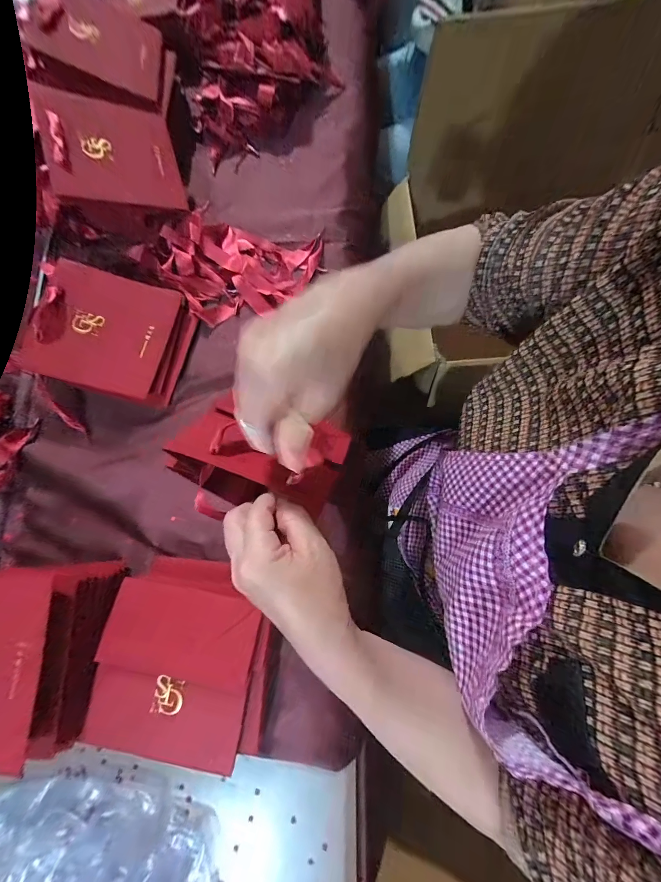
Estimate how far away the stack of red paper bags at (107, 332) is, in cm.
37.6
